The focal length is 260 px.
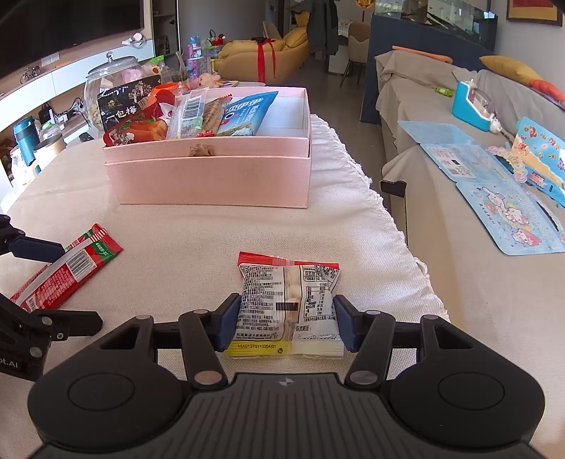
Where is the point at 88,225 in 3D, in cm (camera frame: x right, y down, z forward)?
(-20.4, -1.3, 21.5)

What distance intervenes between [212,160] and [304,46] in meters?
1.95

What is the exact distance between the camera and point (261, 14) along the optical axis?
148.28 inches

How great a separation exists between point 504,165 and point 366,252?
633 mm

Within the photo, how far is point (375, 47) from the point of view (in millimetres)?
1427

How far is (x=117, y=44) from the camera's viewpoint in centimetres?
141.8

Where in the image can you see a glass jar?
[109, 81]

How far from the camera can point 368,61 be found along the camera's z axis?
60.56 inches

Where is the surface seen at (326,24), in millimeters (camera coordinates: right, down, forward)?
(289, -1535, 1410)

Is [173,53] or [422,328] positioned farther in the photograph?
[173,53]

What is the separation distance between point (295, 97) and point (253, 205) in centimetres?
20.4

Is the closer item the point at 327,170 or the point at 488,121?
the point at 327,170

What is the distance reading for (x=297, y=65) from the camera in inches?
68.62

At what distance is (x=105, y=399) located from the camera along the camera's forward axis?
0.04m

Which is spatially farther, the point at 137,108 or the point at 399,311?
the point at 137,108

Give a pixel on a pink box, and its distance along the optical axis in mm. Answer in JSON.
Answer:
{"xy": [212, 180], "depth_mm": 217}

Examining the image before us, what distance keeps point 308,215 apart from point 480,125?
969 millimetres

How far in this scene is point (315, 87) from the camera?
2.72 m

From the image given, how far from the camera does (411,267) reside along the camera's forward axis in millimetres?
177
